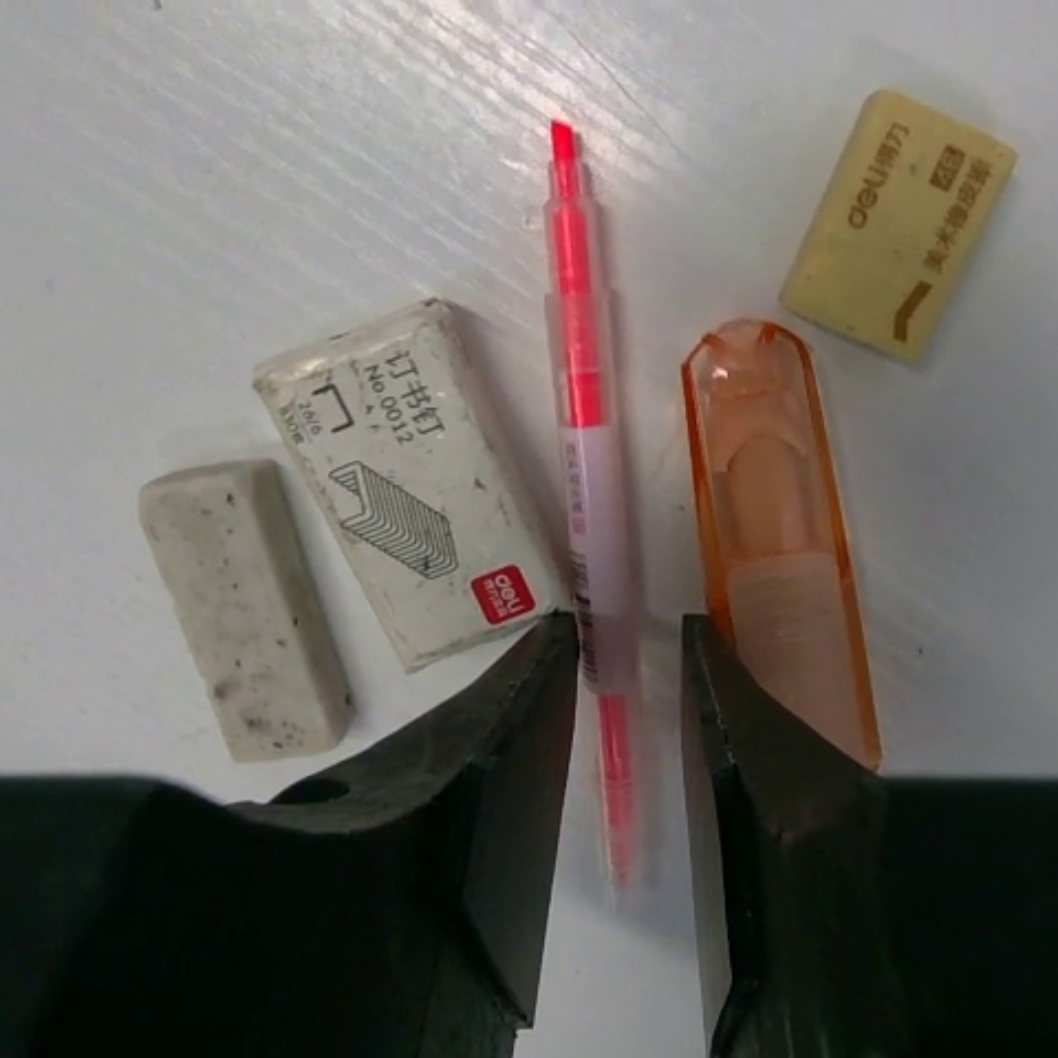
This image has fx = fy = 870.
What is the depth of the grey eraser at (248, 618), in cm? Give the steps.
Real span ~ 5.4 cm
Edges: (201, 468), (292, 754)
Apparent span = sqrt((292 - 201)**2 + (754 - 468)**2) = 300 px
Distance = focal length * real span / apparent span = 870 * 5.4 / 300 = 15.7 cm
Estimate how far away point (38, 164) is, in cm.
13.4
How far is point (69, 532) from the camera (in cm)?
15.5
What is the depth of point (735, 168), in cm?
13.0
